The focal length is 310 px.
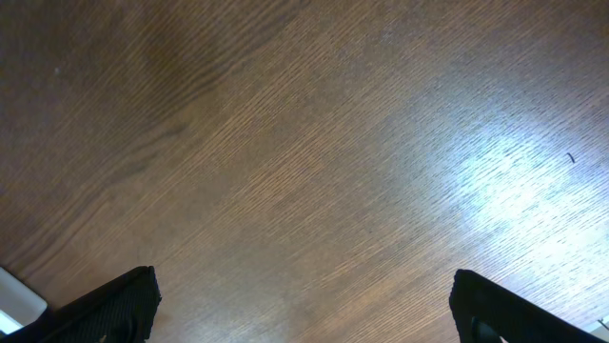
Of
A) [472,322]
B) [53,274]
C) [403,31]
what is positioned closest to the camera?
[472,322]

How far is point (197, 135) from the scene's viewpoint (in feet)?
0.832

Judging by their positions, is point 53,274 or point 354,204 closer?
point 354,204

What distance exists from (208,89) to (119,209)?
14.1 centimetres

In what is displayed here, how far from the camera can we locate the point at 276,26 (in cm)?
22.5

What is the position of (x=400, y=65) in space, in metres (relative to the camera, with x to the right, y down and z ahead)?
(0.073, -0.078, 0.228)

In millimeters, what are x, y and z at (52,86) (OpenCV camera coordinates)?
(-202, -68, 248)

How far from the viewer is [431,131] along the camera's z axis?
0.242 m

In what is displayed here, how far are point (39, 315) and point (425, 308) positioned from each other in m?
0.380

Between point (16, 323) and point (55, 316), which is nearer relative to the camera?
point (55, 316)

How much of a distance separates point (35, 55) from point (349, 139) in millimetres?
257

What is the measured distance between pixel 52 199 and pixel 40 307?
4.72 inches

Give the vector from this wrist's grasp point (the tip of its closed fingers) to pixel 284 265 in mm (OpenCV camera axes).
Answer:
(-16, 53, 192)

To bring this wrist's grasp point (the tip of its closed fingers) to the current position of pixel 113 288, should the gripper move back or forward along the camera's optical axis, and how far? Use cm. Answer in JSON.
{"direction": "back", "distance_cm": 1.9}

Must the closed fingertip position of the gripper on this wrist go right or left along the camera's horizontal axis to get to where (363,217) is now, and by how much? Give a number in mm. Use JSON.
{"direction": "right", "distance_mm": 54}

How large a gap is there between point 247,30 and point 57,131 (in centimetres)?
18.5

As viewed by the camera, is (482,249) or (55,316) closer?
(55,316)

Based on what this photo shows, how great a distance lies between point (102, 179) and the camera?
271 mm

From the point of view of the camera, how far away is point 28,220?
0.946 ft

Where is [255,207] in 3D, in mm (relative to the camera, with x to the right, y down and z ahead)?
(-40, 32, 270)

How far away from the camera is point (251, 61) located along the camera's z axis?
0.233 metres

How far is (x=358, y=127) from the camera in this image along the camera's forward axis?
244mm

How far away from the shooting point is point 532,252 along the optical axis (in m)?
0.269

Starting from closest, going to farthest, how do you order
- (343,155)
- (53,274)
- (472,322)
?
1. (472,322)
2. (343,155)
3. (53,274)

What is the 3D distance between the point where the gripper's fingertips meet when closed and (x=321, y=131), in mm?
166

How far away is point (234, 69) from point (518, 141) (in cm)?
22.8

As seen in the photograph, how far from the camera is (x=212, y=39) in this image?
0.230m
